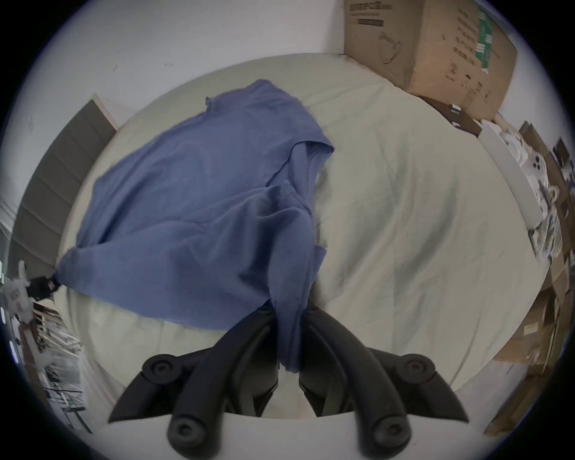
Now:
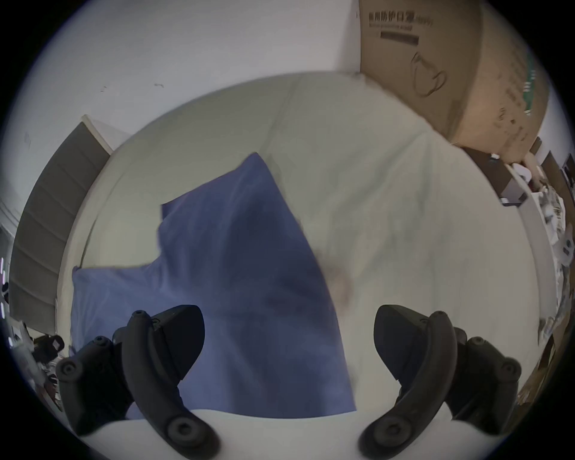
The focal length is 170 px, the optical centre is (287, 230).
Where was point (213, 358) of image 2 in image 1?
[224, 167]
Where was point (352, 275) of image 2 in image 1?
[319, 122]
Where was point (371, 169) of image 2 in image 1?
[334, 92]
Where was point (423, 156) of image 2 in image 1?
[376, 91]
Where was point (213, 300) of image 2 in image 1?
[231, 139]
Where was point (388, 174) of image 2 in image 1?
[346, 94]
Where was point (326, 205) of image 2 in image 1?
[304, 102]
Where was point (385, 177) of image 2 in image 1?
[343, 95]
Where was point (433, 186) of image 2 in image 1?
[379, 101]
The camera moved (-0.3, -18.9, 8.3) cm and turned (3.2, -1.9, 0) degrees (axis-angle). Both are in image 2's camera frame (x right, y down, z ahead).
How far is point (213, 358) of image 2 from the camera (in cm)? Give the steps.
In image 1: (224, 167)
Lens distortion: too large to triangulate
Estimated depth ~ 12.0 cm
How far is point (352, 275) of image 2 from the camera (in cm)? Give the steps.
In image 1: (319, 122)
Lens distortion: too large to triangulate
Estimated depth ~ 14.1 cm
